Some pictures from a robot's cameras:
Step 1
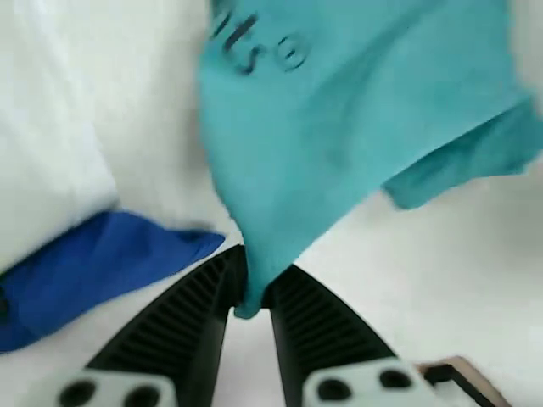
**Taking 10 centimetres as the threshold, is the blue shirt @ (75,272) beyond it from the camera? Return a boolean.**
True

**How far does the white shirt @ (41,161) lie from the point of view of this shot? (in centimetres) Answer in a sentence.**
The range from the camera to the white shirt @ (41,161) is 20.3 centimetres.

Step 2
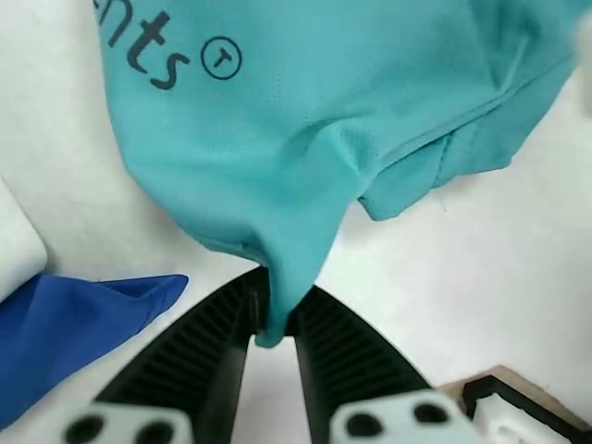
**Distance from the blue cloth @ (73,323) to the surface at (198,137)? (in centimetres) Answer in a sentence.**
The actual distance between the surface at (198,137) and the blue cloth @ (73,323) is close to 8.7 centimetres.

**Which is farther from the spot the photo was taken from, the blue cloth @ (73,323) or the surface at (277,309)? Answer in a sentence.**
Between the blue cloth @ (73,323) and the surface at (277,309), the greater distance from the camera belongs to the blue cloth @ (73,323).

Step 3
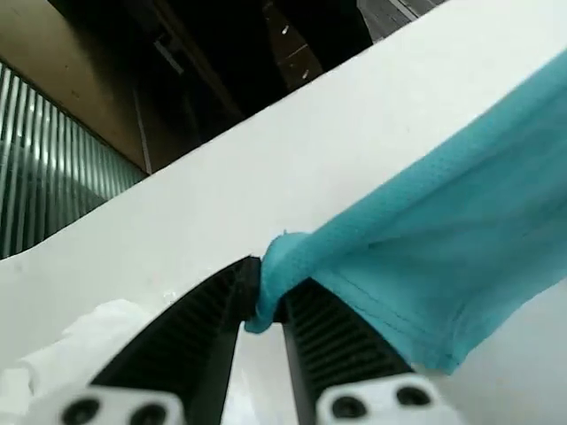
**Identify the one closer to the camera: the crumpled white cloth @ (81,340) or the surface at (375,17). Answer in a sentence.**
Of the crumpled white cloth @ (81,340) and the surface at (375,17), nearest the camera position is the crumpled white cloth @ (81,340).

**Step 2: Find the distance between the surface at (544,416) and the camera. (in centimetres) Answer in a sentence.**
Seen from the camera, the surface at (544,416) lies at a depth of 19.6 centimetres.

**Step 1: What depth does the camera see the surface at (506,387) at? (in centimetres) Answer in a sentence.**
The image puts the surface at (506,387) at a depth of 21.8 centimetres.

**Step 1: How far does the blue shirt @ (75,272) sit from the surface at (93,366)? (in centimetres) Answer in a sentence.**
The straight-line distance between the surface at (93,366) and the blue shirt @ (75,272) is 11.6 centimetres.

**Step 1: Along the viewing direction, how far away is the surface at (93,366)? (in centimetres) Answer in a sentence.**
Seen from the camera, the surface at (93,366) lies at a depth of 7.8 centimetres.

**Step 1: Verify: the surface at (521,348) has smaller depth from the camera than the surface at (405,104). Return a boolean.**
False

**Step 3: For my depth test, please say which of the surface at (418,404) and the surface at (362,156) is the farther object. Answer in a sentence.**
Out of the surface at (418,404) and the surface at (362,156), the one further from the camera is the surface at (362,156).

